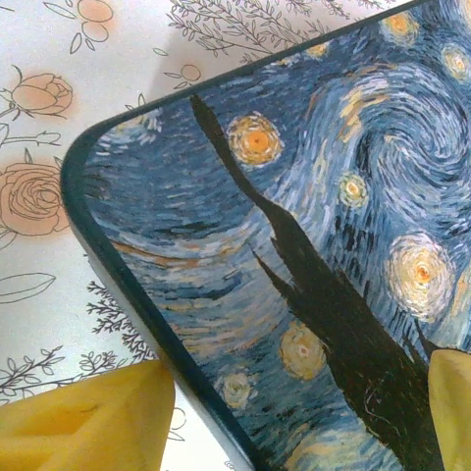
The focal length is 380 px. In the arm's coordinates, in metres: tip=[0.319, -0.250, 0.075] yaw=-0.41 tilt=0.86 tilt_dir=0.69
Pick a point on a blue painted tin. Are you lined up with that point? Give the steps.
Blue painted tin: at (347, 226)
Going straight down, the gripper lands at: (299, 375)
Offset right in the picture ≈ 0.008 m
Offset up in the picture ≈ 0.036 m
Picture right, in the arm's axes = (cos(yaw), sin(yaw)) = (cos(-0.41), sin(-0.41)) = (0.917, -0.399)
Picture up, in the arm's axes = (-sin(yaw), cos(yaw)) = (0.399, 0.917)
Move = offset right * picture right + offset up * picture up = 0.008 * (0.917, -0.399) + 0.036 * (0.399, 0.917) = (0.022, 0.030) m
New position = tip + move = (0.319, -0.250) + (0.022, 0.030) = (0.341, -0.220) m
Distance to move = sqrt(0.022^2 + 0.030^2) = 0.037 m
Lined up (within 0.02 m)? 0.037 >= 0.02, so no
